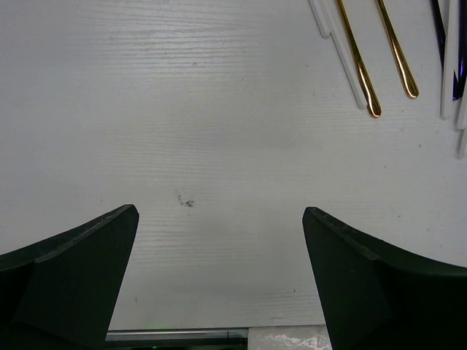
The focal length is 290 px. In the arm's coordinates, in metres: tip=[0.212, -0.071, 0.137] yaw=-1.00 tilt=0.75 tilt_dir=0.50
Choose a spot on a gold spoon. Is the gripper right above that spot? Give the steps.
Gold spoon: pixel (406, 76)
Spot straight below the gripper: (216, 179)
Offset right in the picture ~ 0.178 m
Offset up in the picture ~ 0.098 m
Picture right, in the arm's axes = (cos(yaw), sin(yaw)) = (cos(-1.00), sin(-1.00)) = (0.540, -0.841)
Picture up, in the arm's axes = (-sin(yaw), cos(yaw)) = (0.841, 0.540)
Move = offset right * picture right + offset up * picture up = 0.178 * (0.540, -0.841) + 0.098 * (0.841, 0.540) = (0.179, -0.097) m
Goal = tip + move = (0.212, -0.071) + (0.179, -0.097) = (0.391, -0.168) m
Distance to move = sqrt(0.179**2 + (-0.097)**2) = 0.204 m
Lined up (within 0.02 m)? 0.204 >= 0.02, so no
